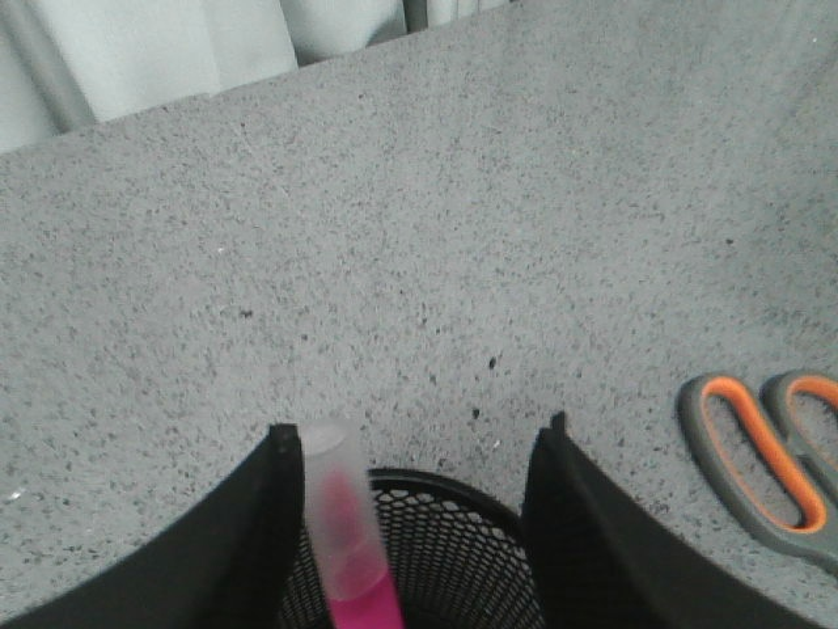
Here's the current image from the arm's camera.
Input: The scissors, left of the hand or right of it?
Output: Relative to the end effector, the scissors falls on the right.
